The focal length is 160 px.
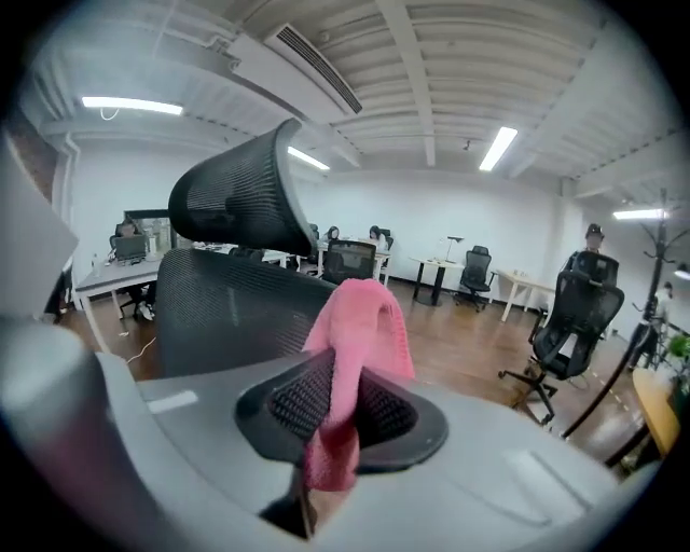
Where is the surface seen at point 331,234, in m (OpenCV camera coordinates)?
(-0.278, -0.730, 3.103)

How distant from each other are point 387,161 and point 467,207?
1.995 meters

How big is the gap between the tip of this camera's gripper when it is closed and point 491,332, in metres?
2.714

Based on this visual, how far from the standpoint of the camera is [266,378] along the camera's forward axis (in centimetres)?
6.0

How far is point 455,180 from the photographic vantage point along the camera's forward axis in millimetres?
2645

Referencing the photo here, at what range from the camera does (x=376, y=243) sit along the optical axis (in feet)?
9.946

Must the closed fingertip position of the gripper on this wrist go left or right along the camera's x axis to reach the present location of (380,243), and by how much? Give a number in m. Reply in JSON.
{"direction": "right", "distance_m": 0.673}

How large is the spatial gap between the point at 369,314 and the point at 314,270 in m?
3.414

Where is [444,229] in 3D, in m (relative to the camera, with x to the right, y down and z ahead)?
(2.000, -0.872, 2.953)

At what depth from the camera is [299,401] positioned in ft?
0.220

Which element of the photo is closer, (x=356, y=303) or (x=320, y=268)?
(x=356, y=303)

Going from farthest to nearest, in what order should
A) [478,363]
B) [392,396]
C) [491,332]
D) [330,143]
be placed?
[330,143], [491,332], [478,363], [392,396]

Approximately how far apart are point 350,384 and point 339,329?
3.7 centimetres

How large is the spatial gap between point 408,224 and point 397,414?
368.1 centimetres

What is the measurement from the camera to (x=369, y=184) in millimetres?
3565

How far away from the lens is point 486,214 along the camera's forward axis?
8.111 ft

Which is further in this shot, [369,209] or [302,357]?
[369,209]

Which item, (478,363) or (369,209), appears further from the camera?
(369,209)

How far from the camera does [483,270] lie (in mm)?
2475

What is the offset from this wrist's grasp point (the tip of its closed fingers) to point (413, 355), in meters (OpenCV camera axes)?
(0.670, 0.764, 1.326)

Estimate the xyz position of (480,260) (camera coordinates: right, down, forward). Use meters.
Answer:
(2.472, -0.216, 2.500)

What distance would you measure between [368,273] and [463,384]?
130.6 centimetres

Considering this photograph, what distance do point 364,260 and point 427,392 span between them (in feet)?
4.843

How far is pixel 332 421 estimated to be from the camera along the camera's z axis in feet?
0.283

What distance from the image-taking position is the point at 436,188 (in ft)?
9.439

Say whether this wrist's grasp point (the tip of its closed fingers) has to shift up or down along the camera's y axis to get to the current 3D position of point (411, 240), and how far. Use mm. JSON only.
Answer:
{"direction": "up", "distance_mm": 727}

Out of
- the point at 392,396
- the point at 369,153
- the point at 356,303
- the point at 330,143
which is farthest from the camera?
the point at 369,153
